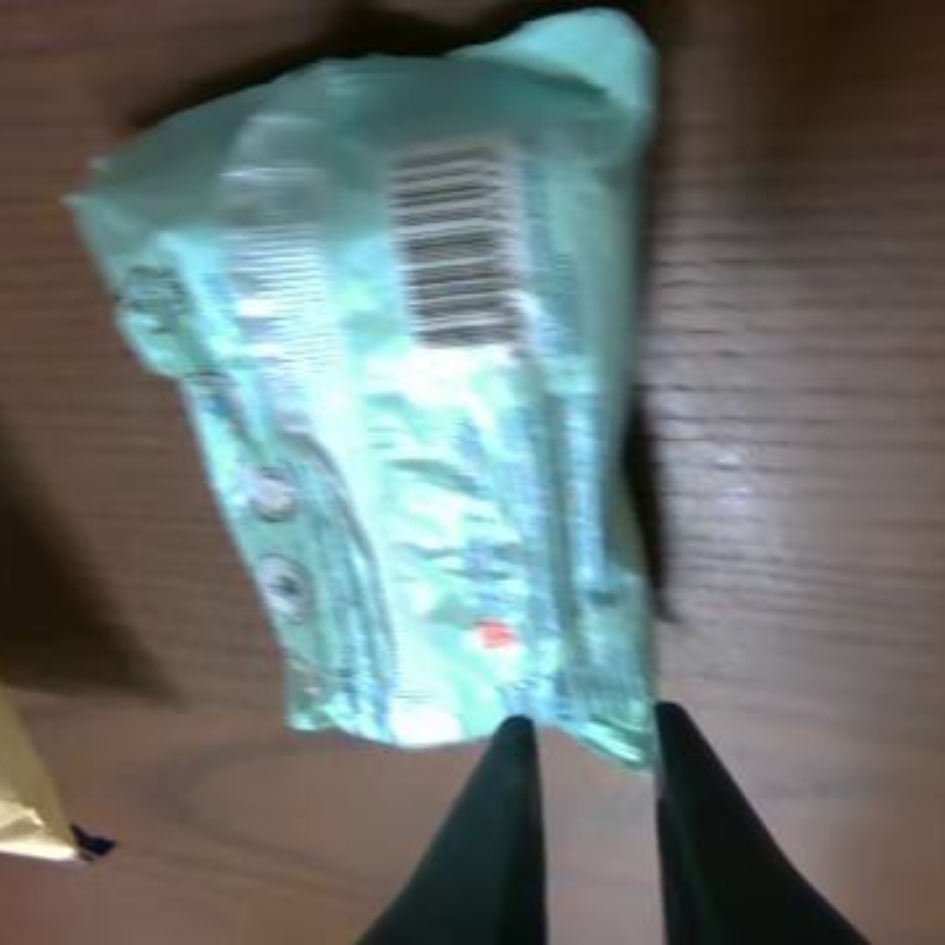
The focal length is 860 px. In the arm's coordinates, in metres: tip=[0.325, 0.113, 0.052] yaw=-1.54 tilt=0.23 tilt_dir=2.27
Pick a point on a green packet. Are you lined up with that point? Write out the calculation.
Green packet: at (358, 232)
Going straight down, the gripper lands at: (618, 561)
Offset right in the picture ≈ -0.032 m
Offset up in the picture ≈ 0.050 m
Picture right, in the arm's axes = (cos(yaw), sin(yaw)) = (cos(-1.54), sin(-1.54)) = (0.031, -1.000)
Picture up, in the arm's axes = (-sin(yaw), cos(yaw)) = (1.000, 0.031)
Move = offset right × picture right + offset up × picture up = -0.032 × (0.031, -1.000) + 0.050 × (1.000, 0.031) = (0.049, 0.034) m
Target = tip + move = (0.325, 0.113) + (0.049, 0.034) = (0.374, 0.147) m
Distance to move = √(0.049² + 0.034²) = 0.060 m
Lined up (within 0.02 m)? 0.060 ≥ 0.02, so no
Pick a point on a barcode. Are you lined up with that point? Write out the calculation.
Barcode: at (452, 198)
Going straight down, the gripper lands at: (618, 561)
Offset right in the picture ≈ -0.020 m
Offset up in the picture ≈ 0.054 m
Picture right, in the arm's axes = (cos(yaw), sin(yaw)) = (cos(-1.54), sin(-1.54)) = (0.031, -1.000)
Picture up, in the arm's axes = (-sin(yaw), cos(yaw)) = (1.000, 0.031)
Move = offset right × picture right + offset up × picture up = -0.020 × (0.031, -1.000) + 0.054 × (1.000, 0.031) = (0.053, 0.022) m
Target = tip + move = (0.325, 0.113) + (0.053, 0.022) = (0.378, 0.135) m
Distance to move = √(0.053² + 0.022²) = 0.057 m
Lined up (within 0.02 m)? 0.057 ≥ 0.02, so no
